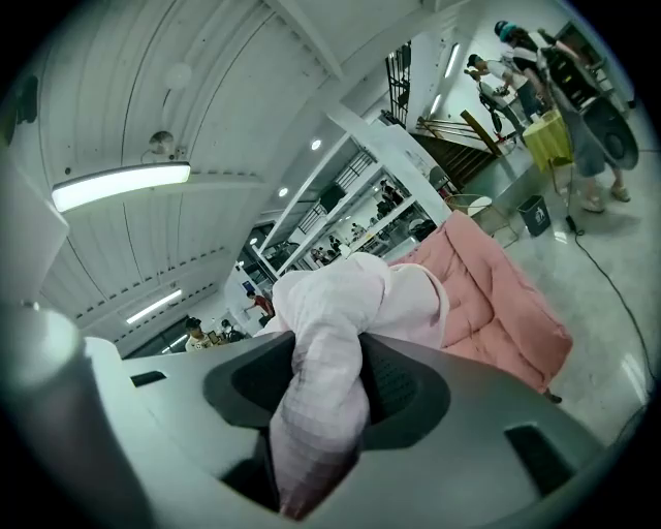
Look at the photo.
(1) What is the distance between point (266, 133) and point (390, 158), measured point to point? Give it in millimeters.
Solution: 1558 mm
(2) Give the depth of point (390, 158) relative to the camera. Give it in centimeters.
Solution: 139.8 cm
